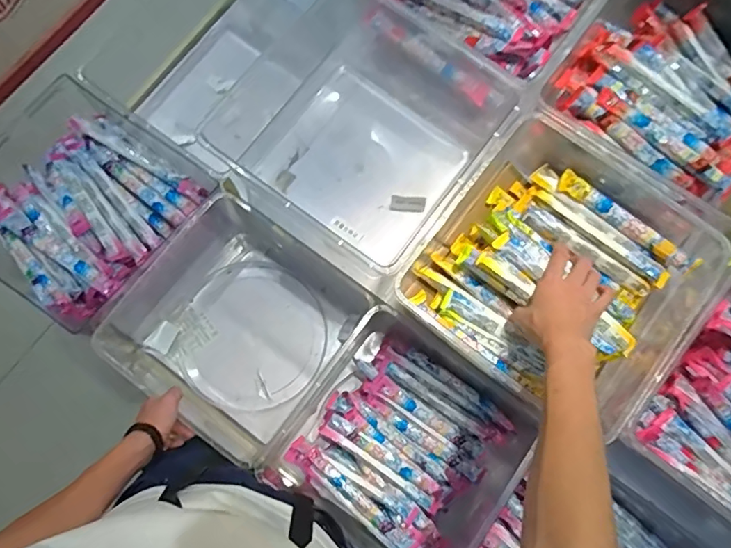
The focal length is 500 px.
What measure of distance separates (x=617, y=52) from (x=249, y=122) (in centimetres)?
59.9

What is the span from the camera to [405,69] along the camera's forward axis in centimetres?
78.8

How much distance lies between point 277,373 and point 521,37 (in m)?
0.626

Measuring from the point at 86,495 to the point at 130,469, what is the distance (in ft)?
0.213

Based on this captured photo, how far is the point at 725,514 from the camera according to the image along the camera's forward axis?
54.4cm

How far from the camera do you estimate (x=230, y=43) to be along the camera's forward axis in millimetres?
985

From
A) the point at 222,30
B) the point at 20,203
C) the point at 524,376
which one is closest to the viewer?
the point at 524,376

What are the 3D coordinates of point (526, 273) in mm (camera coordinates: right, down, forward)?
(200, 2, 632)

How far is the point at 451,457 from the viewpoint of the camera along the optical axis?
75.6 centimetres

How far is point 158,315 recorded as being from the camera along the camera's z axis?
2.809ft

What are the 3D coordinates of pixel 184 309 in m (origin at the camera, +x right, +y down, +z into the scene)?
(-0.312, 0.063, 0.862)

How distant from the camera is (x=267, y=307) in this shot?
34.18 inches

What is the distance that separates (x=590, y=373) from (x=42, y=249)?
2.441 ft

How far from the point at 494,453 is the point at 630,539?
21.3 cm

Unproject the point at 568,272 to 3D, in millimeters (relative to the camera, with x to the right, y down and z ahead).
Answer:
(250, 0, 628)

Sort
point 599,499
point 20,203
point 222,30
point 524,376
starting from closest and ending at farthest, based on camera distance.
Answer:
1. point 599,499
2. point 524,376
3. point 20,203
4. point 222,30

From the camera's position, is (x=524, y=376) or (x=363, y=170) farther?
(x=363, y=170)

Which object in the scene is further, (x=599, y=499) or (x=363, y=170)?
(x=363, y=170)

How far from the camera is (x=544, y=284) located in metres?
0.612

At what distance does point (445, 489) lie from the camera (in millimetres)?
743

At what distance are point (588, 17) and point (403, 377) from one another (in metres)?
0.551

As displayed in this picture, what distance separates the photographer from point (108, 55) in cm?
90.9

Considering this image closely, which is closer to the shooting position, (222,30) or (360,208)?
(360,208)
